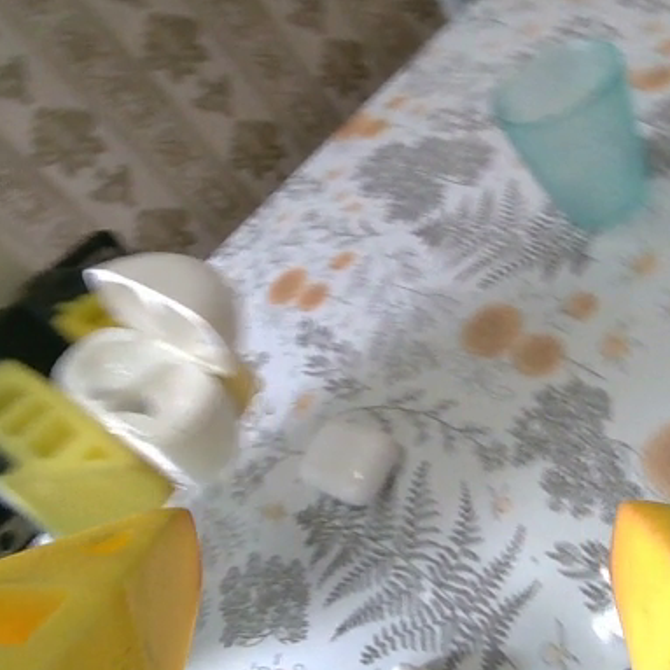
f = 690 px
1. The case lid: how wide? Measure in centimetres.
2 cm
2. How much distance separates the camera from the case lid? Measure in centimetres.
15 cm
